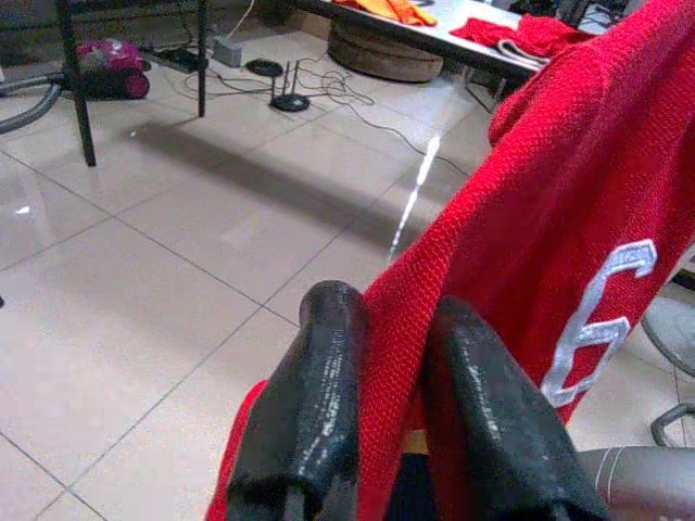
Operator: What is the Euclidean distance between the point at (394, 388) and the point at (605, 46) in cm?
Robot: 8.8 cm
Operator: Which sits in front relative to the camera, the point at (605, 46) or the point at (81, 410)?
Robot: the point at (605, 46)
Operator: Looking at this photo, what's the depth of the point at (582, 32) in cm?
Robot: 84.1 cm
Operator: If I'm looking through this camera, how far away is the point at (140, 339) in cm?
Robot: 95.4 cm
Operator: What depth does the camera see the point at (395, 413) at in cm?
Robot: 8.2 cm
